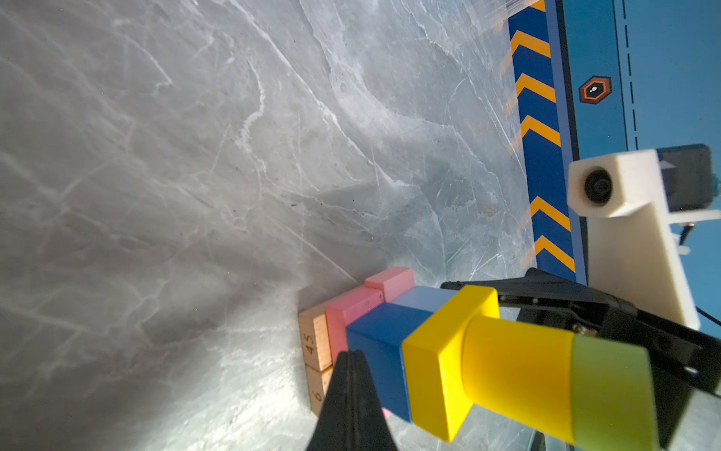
From the camera, how far is the yellow cylinder near 515,363? (in centimetres)

8.2 cm.

For this image, is the dark-blue cube near 382,332 less than 20 cm away from the camera? (Y/N)

Y.

Please identify which of the spot at 610,414 and the light-blue cube near 421,297 is nearest the camera.

The spot at 610,414.

The yellow brick near 436,351 or the spot at 338,145, which one's closer?

The yellow brick near 436,351.

Which is the closer of the two, the spot at 635,198 or the lime-green cylinder near 612,390?

The lime-green cylinder near 612,390.

distance camera the spot at 215,342
(in centimetres)

10.5 cm.

